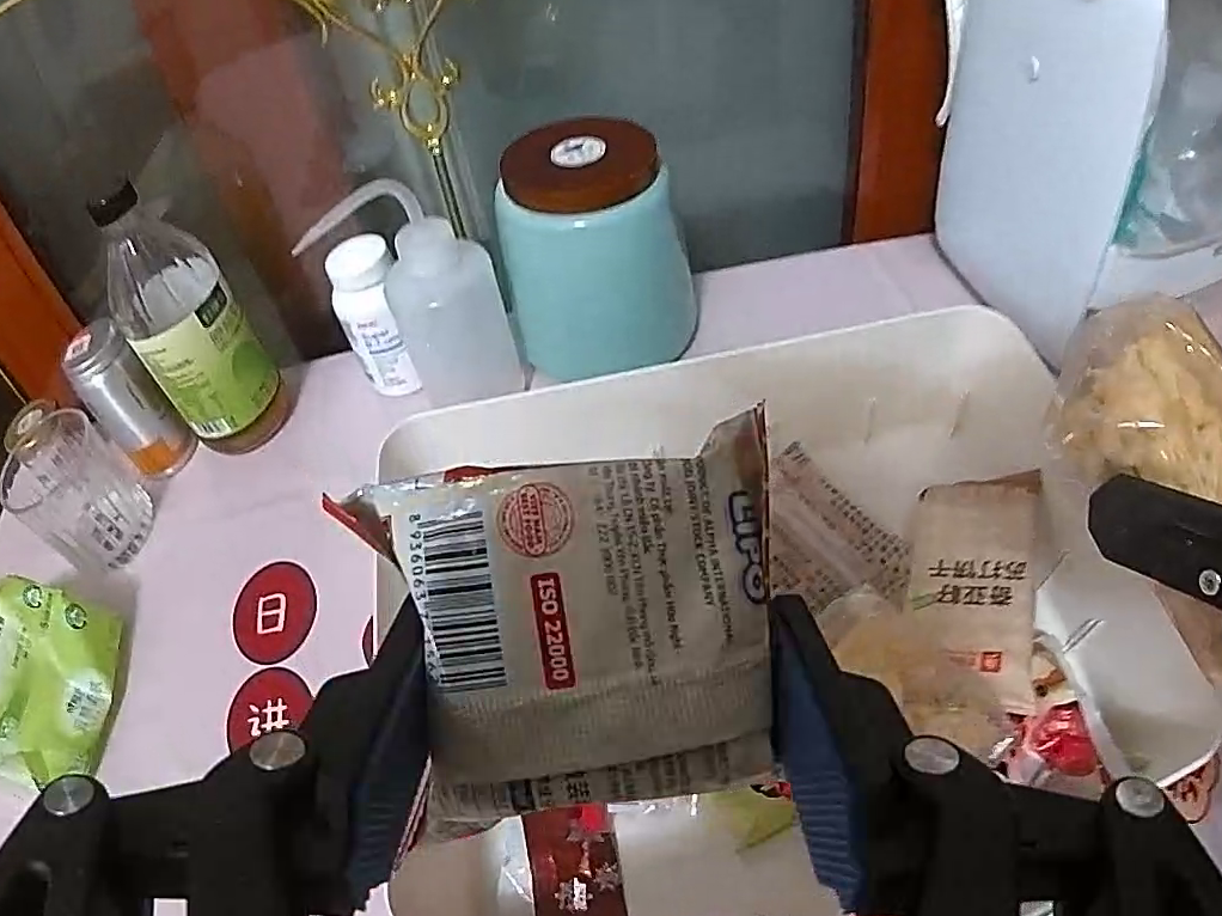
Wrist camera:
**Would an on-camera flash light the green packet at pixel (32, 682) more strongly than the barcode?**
no

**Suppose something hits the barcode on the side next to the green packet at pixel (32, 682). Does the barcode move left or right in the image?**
right

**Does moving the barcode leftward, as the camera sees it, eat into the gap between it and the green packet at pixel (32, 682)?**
yes

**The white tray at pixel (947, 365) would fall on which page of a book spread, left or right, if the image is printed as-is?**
right

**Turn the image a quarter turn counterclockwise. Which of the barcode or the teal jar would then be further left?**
the teal jar

